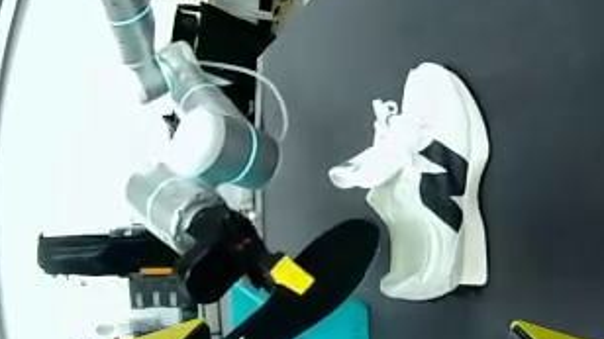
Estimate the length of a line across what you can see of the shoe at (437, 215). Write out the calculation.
Actual size: about 24.5 cm
Endpoints: (385, 103), (469, 284)
Size in the image = sqrt((469 - 385)^2 + (284 - 103)^2) = 200 px
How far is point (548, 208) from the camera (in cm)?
40.0
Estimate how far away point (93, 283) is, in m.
2.790
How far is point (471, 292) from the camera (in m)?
0.490
